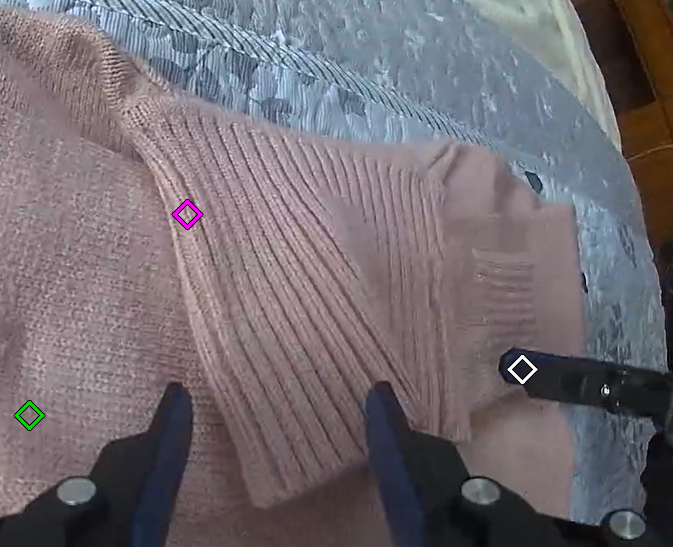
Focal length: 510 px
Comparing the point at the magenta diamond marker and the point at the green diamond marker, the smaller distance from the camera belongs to the point at the green diamond marker.
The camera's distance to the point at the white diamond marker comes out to 24.3 cm.
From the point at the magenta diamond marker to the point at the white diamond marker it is 17.8 cm.
